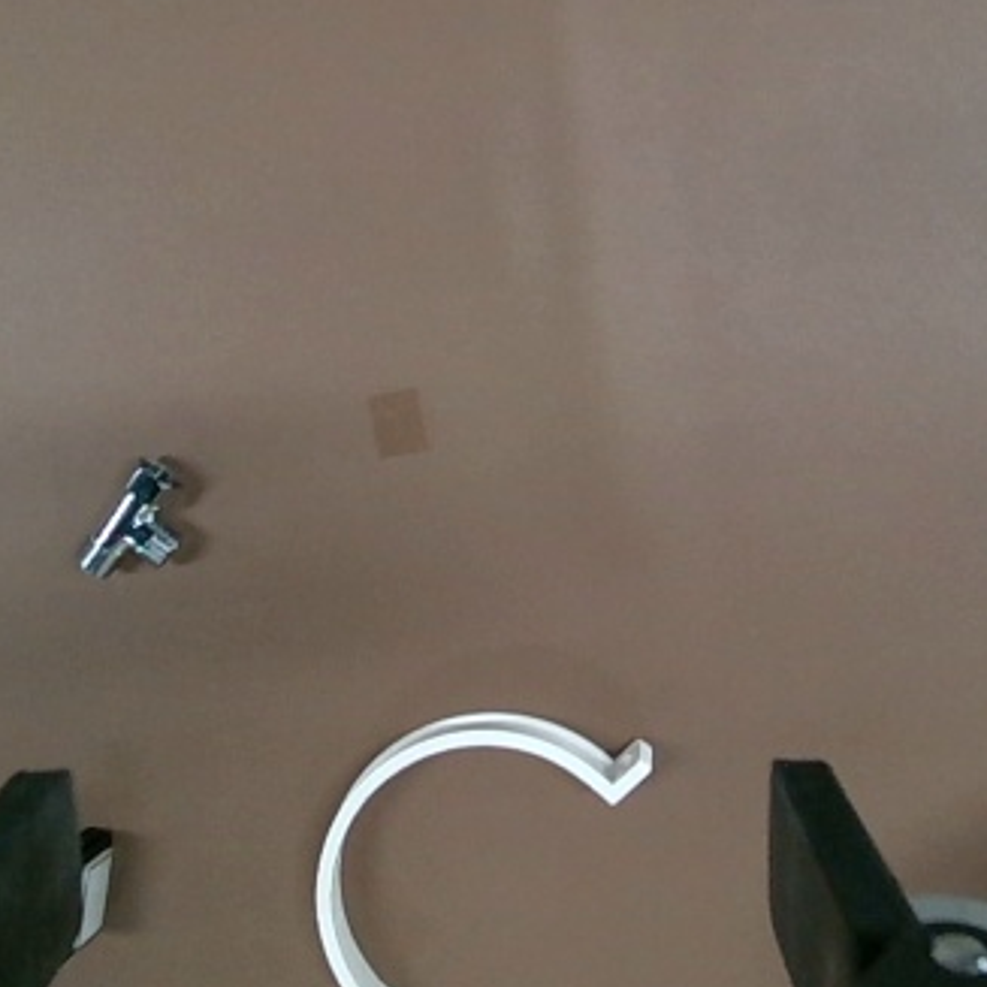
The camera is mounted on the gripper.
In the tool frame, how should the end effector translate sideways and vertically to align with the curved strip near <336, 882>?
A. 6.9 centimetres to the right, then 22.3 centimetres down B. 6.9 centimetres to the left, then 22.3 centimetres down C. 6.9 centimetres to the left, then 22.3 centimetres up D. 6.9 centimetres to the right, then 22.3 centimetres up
B
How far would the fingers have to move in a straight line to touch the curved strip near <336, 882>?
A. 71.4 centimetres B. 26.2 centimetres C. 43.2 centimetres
C
